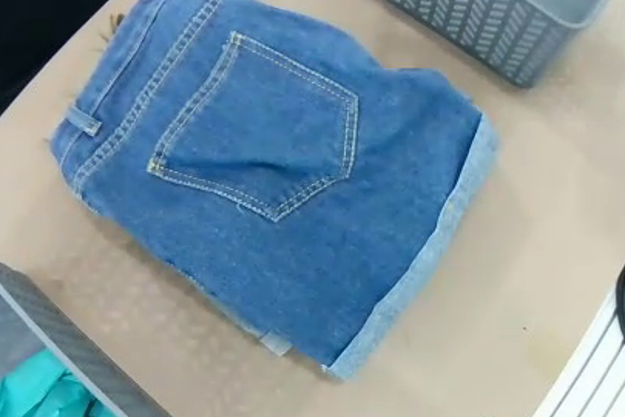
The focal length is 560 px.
[request] In this image, is the pale blue denim shorts at (301, 176) narrower than 0.5m? Reply YES or NO.
[reply] YES
